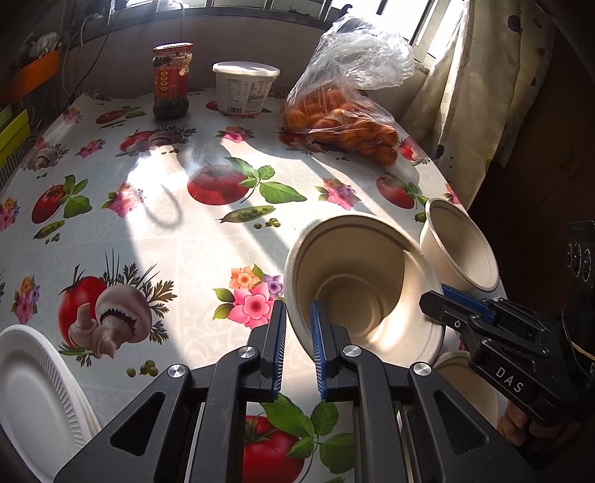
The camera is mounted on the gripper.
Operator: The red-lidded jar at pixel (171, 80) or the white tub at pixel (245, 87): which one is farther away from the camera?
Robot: white tub
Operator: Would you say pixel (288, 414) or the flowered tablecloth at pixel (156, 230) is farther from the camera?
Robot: flowered tablecloth at pixel (156, 230)
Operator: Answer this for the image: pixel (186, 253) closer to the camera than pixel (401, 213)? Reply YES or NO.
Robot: YES
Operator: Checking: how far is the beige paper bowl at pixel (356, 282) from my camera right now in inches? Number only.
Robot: 7
